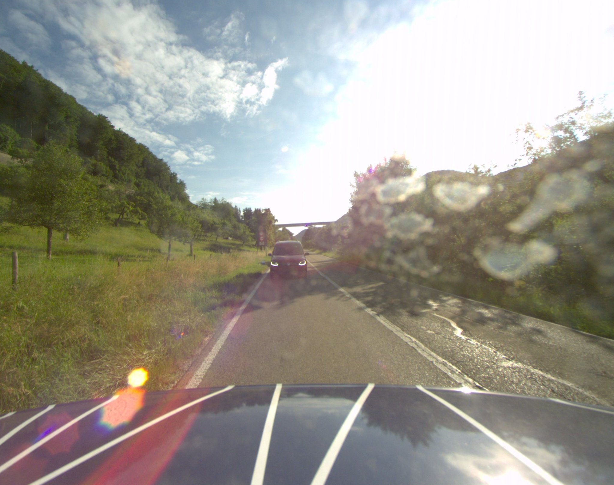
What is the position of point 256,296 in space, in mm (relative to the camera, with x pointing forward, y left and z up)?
(8896, 1709, -1799)

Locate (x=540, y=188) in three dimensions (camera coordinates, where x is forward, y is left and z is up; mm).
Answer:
(12121, -9319, 2142)

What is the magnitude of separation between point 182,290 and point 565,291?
11309mm

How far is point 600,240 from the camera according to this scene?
671cm

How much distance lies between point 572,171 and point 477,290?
590 cm

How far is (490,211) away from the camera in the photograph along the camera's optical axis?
48.4 feet

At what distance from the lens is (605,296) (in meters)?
7.40

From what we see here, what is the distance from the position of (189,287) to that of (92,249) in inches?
534

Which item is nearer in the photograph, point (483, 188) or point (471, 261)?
point (471, 261)

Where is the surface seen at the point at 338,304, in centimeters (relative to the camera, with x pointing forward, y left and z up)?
(770, -84, -173)

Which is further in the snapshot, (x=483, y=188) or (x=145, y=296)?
(x=483, y=188)

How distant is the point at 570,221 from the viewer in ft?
25.0

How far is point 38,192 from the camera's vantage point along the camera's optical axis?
400 inches

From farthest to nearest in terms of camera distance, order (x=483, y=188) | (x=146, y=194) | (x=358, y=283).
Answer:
(x=146, y=194) > (x=483, y=188) > (x=358, y=283)

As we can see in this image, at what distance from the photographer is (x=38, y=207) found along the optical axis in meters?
11.1

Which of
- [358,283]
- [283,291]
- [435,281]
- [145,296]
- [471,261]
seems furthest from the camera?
[471,261]

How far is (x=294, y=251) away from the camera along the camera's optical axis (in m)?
14.7

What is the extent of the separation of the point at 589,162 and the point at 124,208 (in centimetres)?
4410

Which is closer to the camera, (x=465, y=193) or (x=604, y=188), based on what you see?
(x=604, y=188)

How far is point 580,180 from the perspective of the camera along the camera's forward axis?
34.1 feet

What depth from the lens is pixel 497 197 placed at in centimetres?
1538

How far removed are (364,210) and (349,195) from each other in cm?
244

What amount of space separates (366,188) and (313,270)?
8081mm
